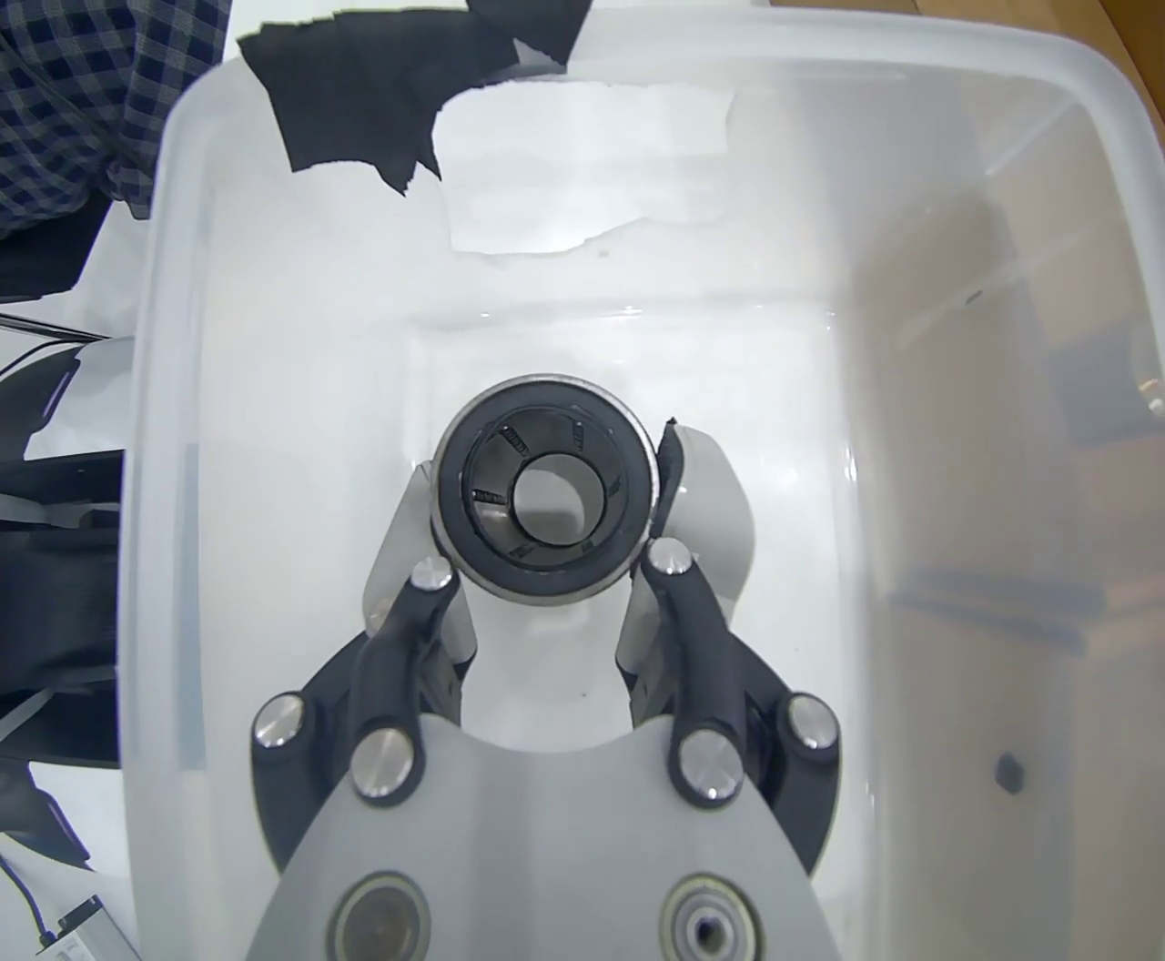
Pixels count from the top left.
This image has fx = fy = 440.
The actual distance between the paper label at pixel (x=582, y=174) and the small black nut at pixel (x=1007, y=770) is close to 0.195 m.
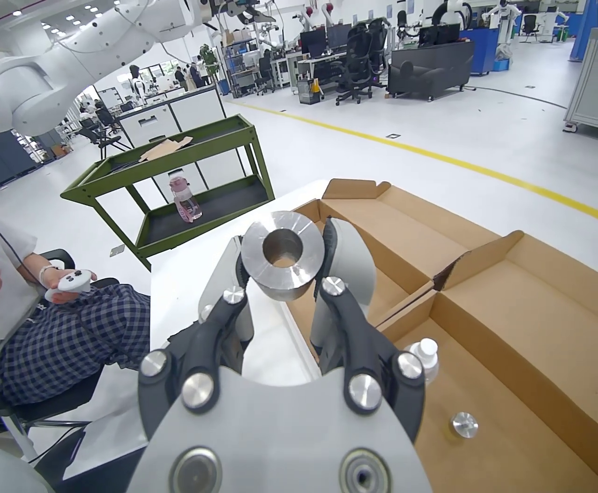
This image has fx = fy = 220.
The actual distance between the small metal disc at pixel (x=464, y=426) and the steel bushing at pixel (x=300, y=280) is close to 0.288 m.
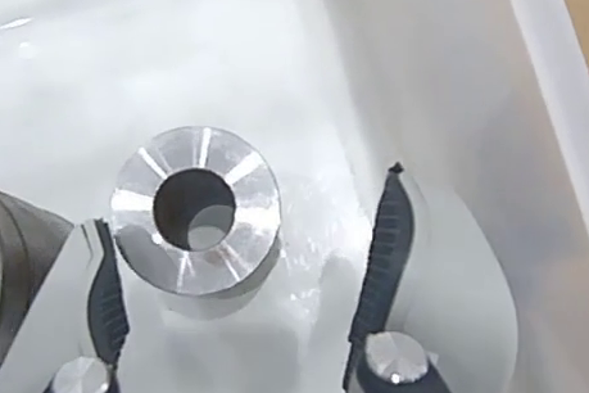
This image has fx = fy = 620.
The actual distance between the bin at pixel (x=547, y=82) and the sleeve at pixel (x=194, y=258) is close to 0.078 m.
